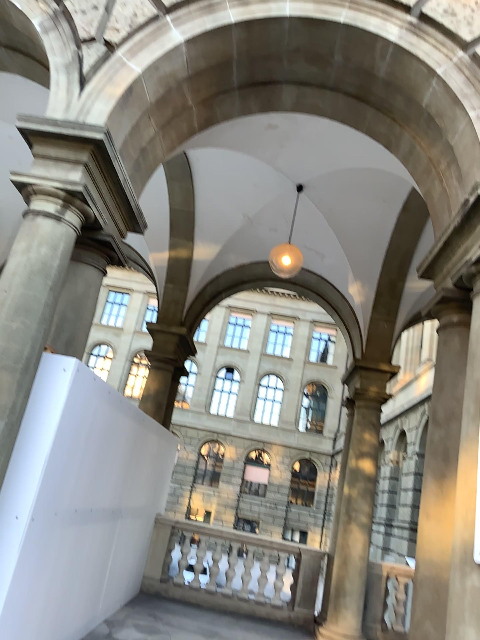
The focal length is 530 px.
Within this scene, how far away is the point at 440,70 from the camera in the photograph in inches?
143

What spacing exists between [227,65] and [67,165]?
61.5 inches

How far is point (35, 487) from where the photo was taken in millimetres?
3219

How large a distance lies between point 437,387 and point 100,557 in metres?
3.34

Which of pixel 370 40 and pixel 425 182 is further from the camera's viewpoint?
pixel 425 182

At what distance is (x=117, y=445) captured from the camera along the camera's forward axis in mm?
4801

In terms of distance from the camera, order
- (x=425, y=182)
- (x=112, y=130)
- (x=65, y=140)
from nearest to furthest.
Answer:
(x=65, y=140) → (x=112, y=130) → (x=425, y=182)

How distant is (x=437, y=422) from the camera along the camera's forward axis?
3.78 m

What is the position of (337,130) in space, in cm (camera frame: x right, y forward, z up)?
(88, 477, 165)

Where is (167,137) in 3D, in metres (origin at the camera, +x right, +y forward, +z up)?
(-0.62, 4.58, 1.51)

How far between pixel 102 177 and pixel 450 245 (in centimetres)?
255

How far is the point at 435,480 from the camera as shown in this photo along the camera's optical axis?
3688 mm

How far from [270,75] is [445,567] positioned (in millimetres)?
3817

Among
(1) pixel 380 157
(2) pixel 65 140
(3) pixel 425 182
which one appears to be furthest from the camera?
(1) pixel 380 157

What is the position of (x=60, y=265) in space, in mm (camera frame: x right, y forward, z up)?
(-1184, 3514, 319)

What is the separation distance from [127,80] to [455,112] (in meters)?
2.32

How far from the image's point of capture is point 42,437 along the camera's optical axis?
128 inches

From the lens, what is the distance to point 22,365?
3.26 m

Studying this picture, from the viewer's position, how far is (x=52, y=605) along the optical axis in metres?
3.81

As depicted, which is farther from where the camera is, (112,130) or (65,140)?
(112,130)

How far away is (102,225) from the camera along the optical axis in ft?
12.6

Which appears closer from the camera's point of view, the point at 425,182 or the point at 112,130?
the point at 112,130

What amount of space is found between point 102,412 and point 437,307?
2.74 m
